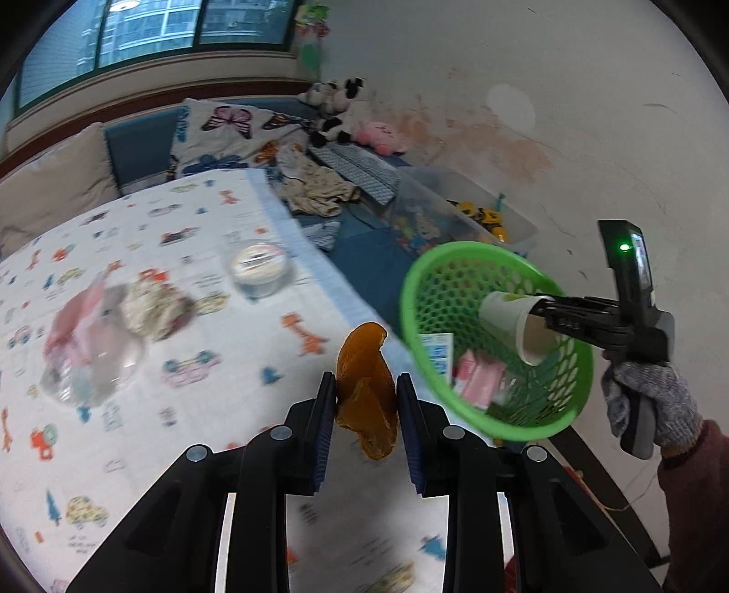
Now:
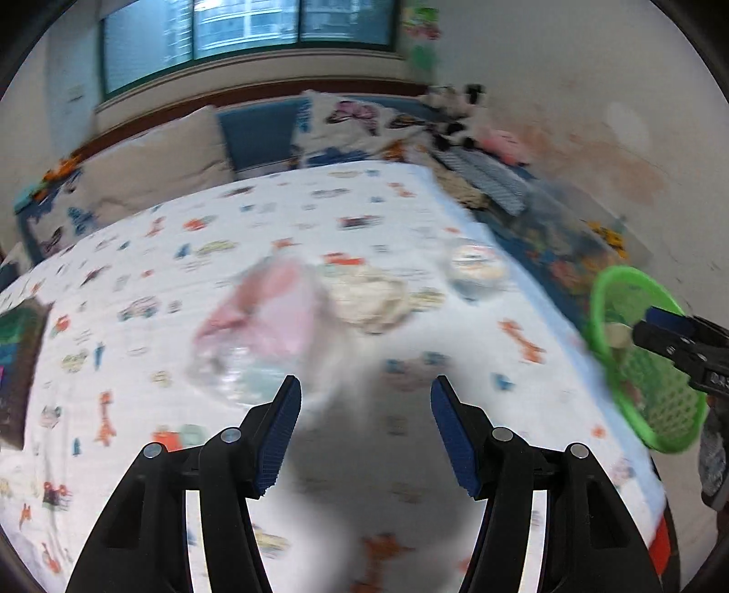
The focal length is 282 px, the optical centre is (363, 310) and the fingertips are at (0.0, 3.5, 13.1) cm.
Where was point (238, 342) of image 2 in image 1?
[64, 356]
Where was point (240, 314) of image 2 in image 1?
[58, 334]
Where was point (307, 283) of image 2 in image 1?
[102, 303]
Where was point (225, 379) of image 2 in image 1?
[60, 386]
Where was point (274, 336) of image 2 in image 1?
[79, 349]
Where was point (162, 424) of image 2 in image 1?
[35, 427]
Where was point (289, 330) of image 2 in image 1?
[86, 344]
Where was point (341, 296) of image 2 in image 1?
[128, 310]
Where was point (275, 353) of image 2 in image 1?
[80, 363]
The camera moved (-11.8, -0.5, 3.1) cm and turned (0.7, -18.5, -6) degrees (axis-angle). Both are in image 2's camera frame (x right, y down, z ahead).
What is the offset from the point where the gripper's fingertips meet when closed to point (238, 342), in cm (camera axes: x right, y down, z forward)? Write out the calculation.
Match in image 1: (64, 356)
Lens distortion: too large to triangulate
Depth ~ 16.6 cm
Right of the camera ~ -7.9 cm
Down from the camera ~ 2.0 cm
Offset = (right, down, depth) - fingertips = (-7.9, 2.0, 16.6) - (0.0, 3.5, 13.1) = (-7.9, -1.5, 3.5) cm
Between the fingers? no
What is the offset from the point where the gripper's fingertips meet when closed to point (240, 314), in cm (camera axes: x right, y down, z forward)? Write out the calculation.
Match in image 1: (58, 334)
Lens distortion: too large to triangulate
Depth ~ 16.3 cm
Right of the camera ~ -7.6 cm
Down from the camera ~ 0.2 cm
Offset = (right, down, depth) - fingertips = (-7.6, 0.2, 16.3) - (0.0, 3.5, 13.1) = (-7.6, -3.3, 3.2) cm
Between the fingers? no
